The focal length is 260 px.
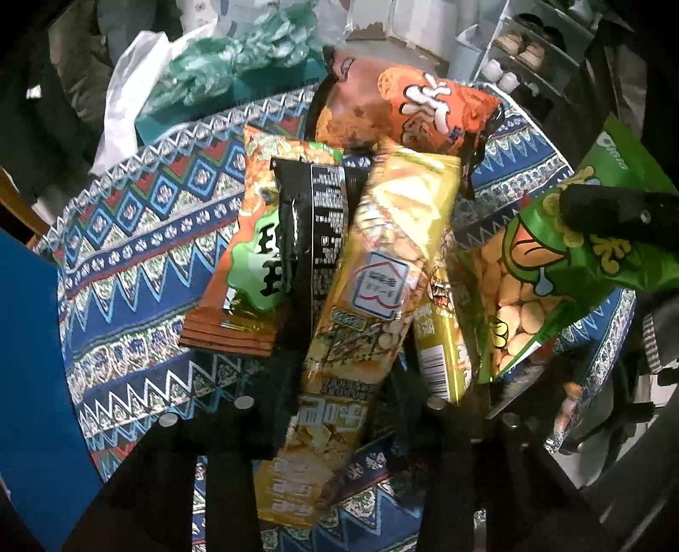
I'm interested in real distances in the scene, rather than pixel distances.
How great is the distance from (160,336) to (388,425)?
15.5 cm

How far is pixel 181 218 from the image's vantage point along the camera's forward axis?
171 millimetres

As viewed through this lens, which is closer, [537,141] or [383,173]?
[383,173]

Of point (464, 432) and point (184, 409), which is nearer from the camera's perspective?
point (464, 432)

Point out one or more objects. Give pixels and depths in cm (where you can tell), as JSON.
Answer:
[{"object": "blue box", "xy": [30, 361]}, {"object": "orange-green bag", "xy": [251, 263], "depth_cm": 13.0}, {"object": "black pack", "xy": [314, 221], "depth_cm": 11.9}, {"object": "large orange bag", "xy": [408, 106], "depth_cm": 14.3}, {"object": "long yellow snack pack", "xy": [361, 289], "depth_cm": 9.9}]

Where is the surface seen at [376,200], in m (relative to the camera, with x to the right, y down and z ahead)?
(0.016, -0.035, 0.103)

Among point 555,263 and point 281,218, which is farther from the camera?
point 281,218

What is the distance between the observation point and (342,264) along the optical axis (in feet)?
0.34

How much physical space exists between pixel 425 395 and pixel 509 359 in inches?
2.17

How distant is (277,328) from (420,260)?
8.0 cm

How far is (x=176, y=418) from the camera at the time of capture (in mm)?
64

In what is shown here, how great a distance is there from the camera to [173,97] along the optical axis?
0.681 ft

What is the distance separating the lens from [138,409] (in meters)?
0.12

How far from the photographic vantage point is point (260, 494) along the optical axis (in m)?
0.09

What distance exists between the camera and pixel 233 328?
5.09 inches

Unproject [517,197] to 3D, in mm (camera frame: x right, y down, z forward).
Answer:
(188, -93, 214)

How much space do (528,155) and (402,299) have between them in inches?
11.73

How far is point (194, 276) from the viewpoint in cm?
16.0
